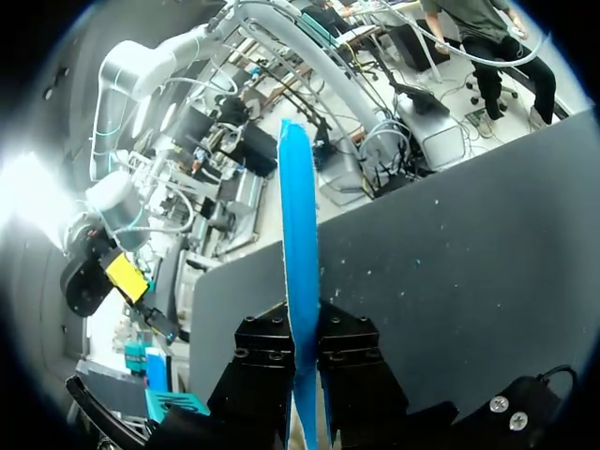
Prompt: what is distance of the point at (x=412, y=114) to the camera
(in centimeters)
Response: 73.9 cm.

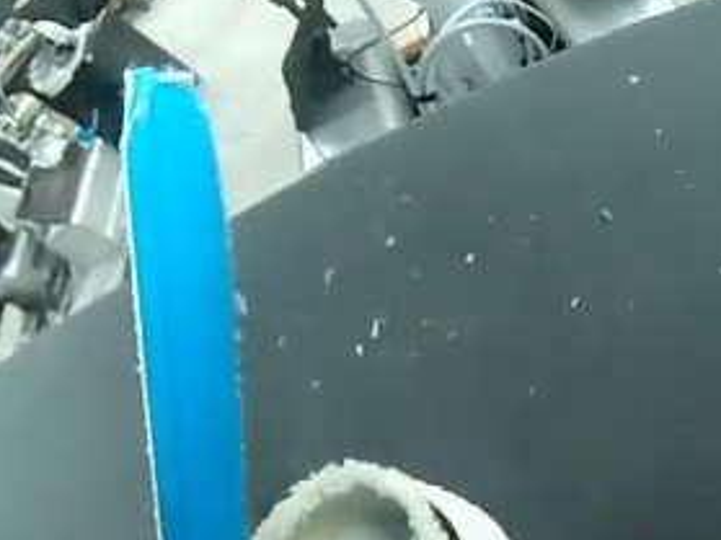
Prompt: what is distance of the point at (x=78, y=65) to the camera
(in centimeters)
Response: 172.4 cm.

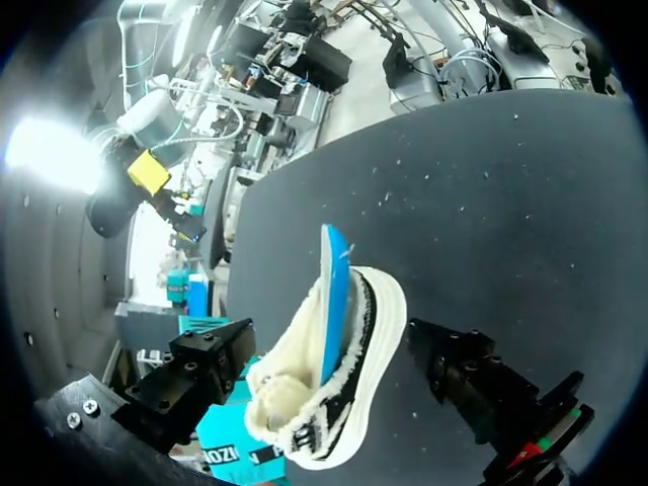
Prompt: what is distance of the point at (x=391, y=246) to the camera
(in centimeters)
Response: 18.5 cm.

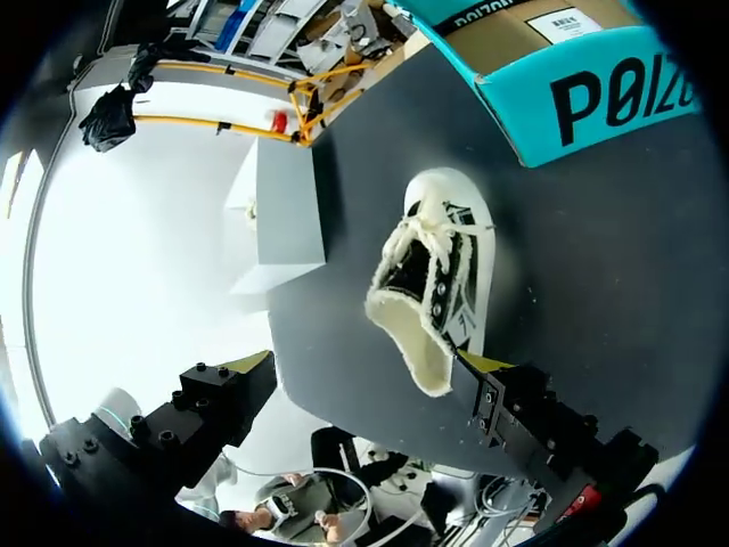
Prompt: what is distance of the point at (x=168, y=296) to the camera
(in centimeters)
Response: 110.0 cm.

